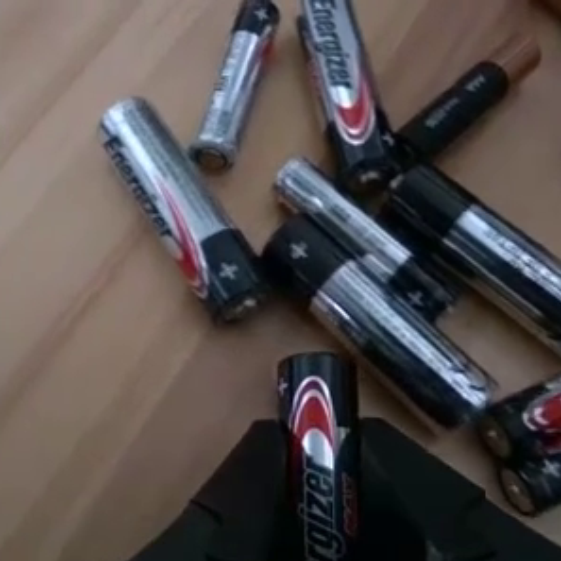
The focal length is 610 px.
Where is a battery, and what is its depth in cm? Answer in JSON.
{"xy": [203, 242], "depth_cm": 11.2}
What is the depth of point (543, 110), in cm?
14.1
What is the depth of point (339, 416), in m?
0.098
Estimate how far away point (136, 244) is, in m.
0.125
